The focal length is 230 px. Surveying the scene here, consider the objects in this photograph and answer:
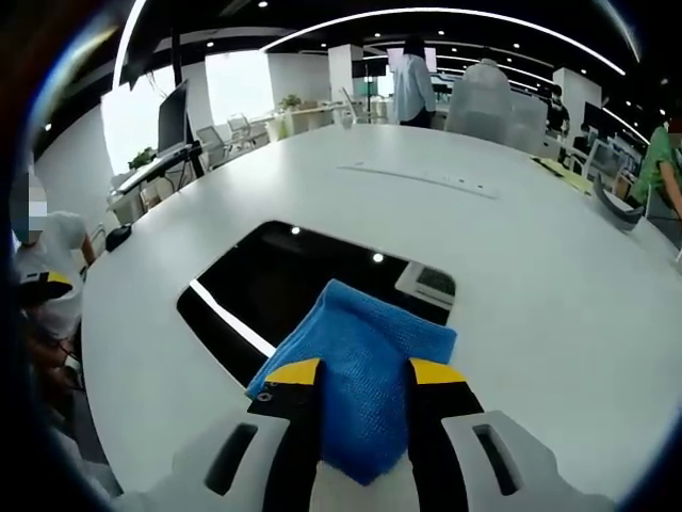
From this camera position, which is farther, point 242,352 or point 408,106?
point 408,106

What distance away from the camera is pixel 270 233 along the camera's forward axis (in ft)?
0.82

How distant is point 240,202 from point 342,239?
0.766 feet

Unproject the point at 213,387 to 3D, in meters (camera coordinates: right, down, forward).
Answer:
(-0.103, 0.093, 0.121)

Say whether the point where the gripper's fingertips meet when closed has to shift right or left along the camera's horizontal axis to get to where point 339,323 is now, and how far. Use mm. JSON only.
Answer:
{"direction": "left", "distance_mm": 20}

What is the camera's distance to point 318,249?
222 mm

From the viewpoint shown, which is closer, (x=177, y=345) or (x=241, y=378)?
(x=241, y=378)

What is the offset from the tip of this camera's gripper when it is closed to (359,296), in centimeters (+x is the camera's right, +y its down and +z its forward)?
(-0.8, -3.4, 1.0)

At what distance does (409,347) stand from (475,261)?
130mm

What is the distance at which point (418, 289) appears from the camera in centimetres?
17.4

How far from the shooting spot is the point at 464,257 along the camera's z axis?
0.671 feet

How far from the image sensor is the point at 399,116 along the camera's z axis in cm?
192.9

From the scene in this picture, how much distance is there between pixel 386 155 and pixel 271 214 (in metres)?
0.31

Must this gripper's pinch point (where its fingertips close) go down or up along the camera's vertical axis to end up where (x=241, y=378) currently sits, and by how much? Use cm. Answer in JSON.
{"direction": "down", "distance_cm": 2.5}

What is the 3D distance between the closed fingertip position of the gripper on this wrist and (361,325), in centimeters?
1.8

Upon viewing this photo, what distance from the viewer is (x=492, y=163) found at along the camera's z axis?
1.459 ft

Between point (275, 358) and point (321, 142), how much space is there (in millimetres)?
677

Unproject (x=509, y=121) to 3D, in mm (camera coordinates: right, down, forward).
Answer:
(663, -593, 639)

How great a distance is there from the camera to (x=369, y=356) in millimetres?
113

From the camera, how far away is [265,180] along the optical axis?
0.41 metres

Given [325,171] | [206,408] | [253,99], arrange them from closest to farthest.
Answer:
[206,408] → [325,171] → [253,99]

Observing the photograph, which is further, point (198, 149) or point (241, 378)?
point (198, 149)

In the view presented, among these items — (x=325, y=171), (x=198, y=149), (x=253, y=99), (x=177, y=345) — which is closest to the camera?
(x=177, y=345)

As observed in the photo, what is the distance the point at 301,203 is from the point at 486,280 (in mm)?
259

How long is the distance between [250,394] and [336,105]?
434.2 cm

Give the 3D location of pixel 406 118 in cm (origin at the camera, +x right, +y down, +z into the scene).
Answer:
(52.1, -140.2, 185.7)

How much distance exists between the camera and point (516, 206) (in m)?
0.28
